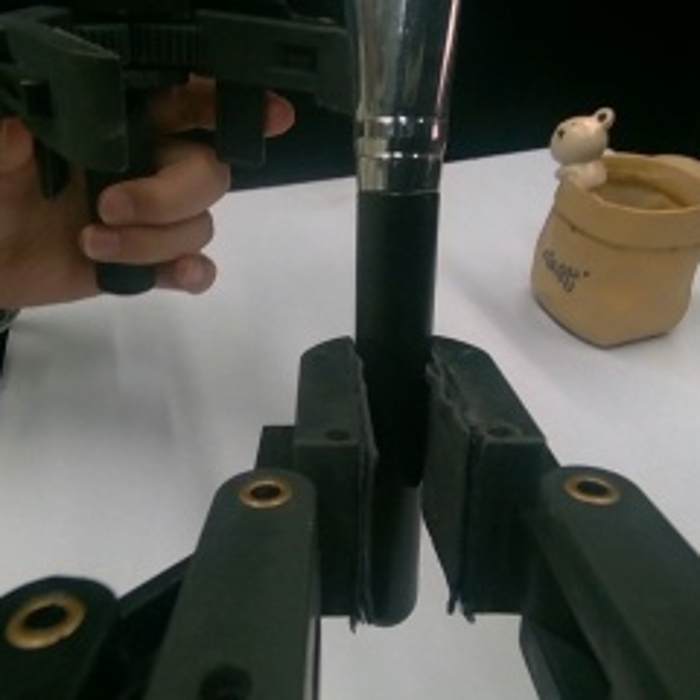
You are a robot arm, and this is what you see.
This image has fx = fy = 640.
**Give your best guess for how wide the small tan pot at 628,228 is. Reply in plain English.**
Width-wise, the small tan pot at 628,228 comes in at 76 millimetres.

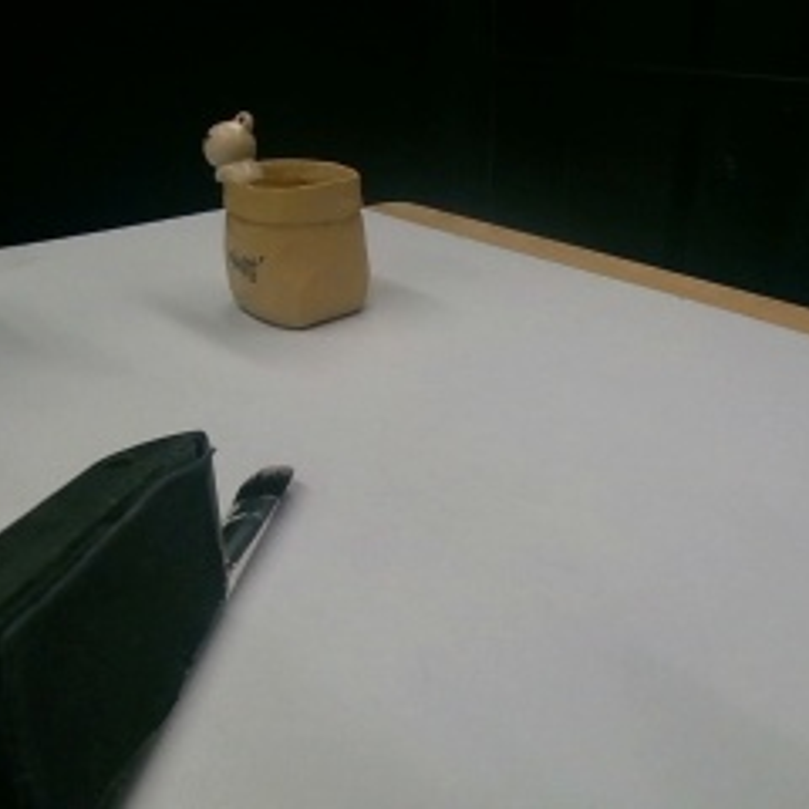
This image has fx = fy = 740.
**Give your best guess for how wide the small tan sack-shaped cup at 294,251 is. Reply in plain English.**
Width-wise, the small tan sack-shaped cup at 294,251 comes in at 72 millimetres.

